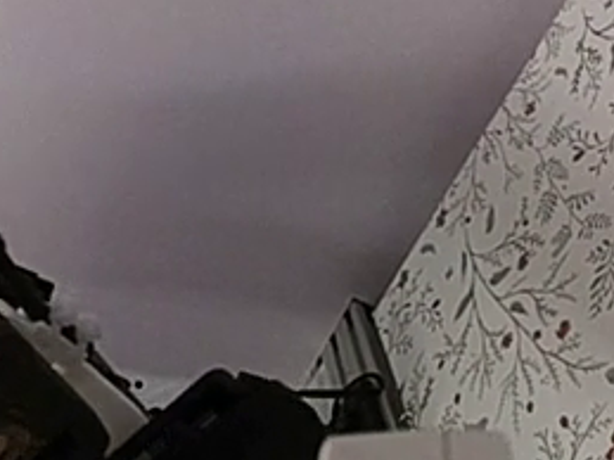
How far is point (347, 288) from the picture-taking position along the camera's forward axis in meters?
0.770

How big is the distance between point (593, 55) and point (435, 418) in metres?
0.285

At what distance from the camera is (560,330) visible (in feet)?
1.491

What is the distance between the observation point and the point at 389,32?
26.69 inches

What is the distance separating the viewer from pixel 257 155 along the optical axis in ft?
2.342

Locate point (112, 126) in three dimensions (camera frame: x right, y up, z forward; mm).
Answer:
(-170, 91, 693)

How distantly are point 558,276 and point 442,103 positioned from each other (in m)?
0.266

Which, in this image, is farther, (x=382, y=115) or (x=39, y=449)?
(x=382, y=115)

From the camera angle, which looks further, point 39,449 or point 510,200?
point 510,200

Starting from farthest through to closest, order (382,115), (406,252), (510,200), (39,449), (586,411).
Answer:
(406,252) → (382,115) → (510,200) → (586,411) → (39,449)

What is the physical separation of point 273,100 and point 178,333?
0.800 ft

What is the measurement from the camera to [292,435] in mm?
189

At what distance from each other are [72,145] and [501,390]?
427 mm

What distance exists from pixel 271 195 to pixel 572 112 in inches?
11.38

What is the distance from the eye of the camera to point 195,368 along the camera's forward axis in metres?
0.793

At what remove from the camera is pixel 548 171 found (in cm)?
54.2

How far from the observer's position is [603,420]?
1.268 feet

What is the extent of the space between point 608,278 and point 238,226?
1.261ft

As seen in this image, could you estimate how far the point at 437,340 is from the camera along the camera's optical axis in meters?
0.591

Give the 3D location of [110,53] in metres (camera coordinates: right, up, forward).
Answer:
(-0.168, 0.151, 0.667)

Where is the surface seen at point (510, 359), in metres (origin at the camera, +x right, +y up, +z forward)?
(0.128, -0.080, 0.492)

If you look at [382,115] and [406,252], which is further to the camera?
[406,252]

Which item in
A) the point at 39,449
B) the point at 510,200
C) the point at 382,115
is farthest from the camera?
the point at 382,115
